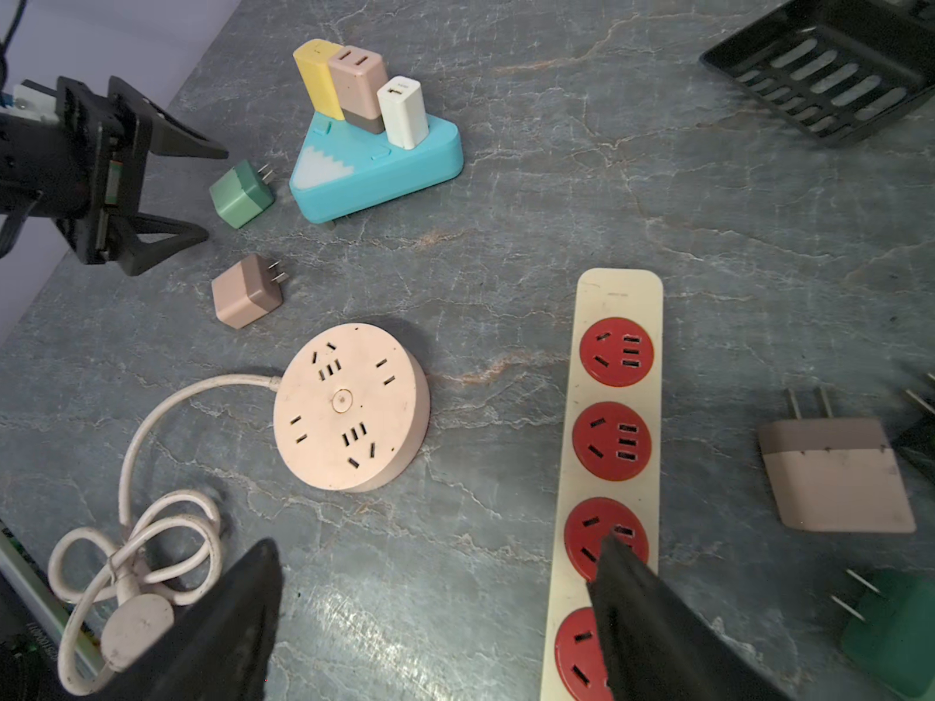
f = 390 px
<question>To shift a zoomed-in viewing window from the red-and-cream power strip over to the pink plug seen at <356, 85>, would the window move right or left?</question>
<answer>left</answer>
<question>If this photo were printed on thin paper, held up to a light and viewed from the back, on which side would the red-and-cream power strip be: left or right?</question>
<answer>left</answer>
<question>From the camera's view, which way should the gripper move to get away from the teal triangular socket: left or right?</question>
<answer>right</answer>
